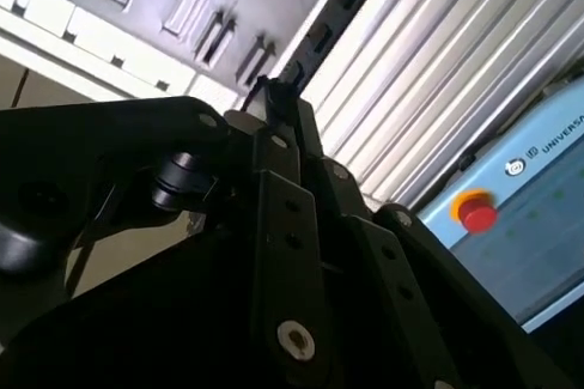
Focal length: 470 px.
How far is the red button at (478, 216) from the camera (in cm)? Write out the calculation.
Actual span ~ 2.9 cm
Opposite edges: (467, 200), (487, 229)
Span in pixels = sqrt((487 - 467)**2 + (229 - 200)**2) = 35 px
Depth = focal length * actual span / span in pixels = 470 * 2.9 / 35 = 38.9 cm
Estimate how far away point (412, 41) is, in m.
0.376
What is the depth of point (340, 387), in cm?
6.5
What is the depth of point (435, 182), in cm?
44.3
